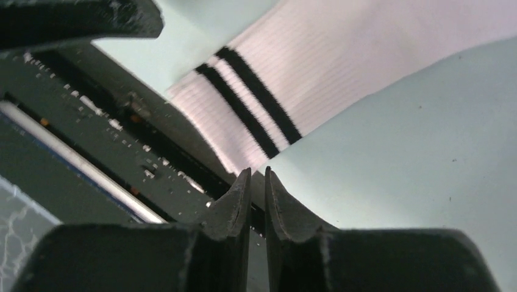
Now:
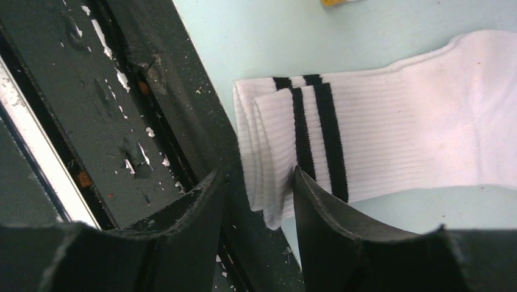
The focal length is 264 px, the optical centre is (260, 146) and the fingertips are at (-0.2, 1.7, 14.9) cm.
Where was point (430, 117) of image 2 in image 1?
[342, 25]
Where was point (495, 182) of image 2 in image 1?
[468, 45]
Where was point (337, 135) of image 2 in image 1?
[263, 87]
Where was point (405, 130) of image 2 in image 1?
[325, 48]
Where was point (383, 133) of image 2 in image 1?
[305, 62]
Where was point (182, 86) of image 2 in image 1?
[156, 103]
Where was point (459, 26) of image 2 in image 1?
out of view
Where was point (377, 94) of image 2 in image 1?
[280, 32]
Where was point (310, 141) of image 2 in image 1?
[245, 103]
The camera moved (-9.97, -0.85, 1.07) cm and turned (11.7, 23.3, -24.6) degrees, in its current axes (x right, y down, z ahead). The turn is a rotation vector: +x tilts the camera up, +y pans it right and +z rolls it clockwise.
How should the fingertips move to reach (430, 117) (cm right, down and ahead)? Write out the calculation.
Match in image 1: (342, 25)
Lens distortion: small
With the camera's turn undone = (342, 25) rotated by (-11.7, -23.3, 24.6) degrees = (260, 108)
Shift in x = 260 - 430 = -170 px
Pixels from centre = 260 - 260 = 0 px
Depth = (focal length * move right - pixels from centre * move ahead) / shift = (264 * (-9.97) - 0 * 1.07) / (-170) = (-2632.08 - 0) / (-170) = -2632.08 / (-170) = 15.5 cm
Right of the camera = (x - centre x) * depth / focal length = (430 - 260) * 15.5 / 264 = 10.0 cm
Down from the camera = (y - centre y) * depth / focal length = (117 - 146) * 15.5 / 264 = -1.7 cm
From the fingertips = (right, down, depth) - fingertips = (10.0, -1.7, 15.5) - (-0.2, 1.7, 14.9) = (10.2, -3.4, 0.6) cm
Is that point where the fingertips would close? no
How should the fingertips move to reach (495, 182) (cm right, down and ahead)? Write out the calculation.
Match in image 1: (468, 45)
Lens distortion: small
With the camera's turn undone = (468, 45) rotated by (-11.7, -23.3, 24.6) degrees = (337, 170)
Shift in x = 337 - 495 = -158 px
Pixels from centre = 337 - 260 = 77 px
Depth = (focal length * move right - pixels from centre * move ahead) / shift = (264 * (-9.97) - 77 * 1.07) / (-158) = (-2632.08 - 82.39) / (-158) = -2714.47 / (-158) = 17.2 cm
Right of the camera ~ 15.6 cm
Down from the camera ~ 2.4 cm
From the fingertips = (right, down, depth) - fingertips = (15.6, 2.4, 17.2) - (-0.2, 1.7, 14.9) = (15.8, 0.7, 2.3) cm
Is that point where the fingertips would close? no
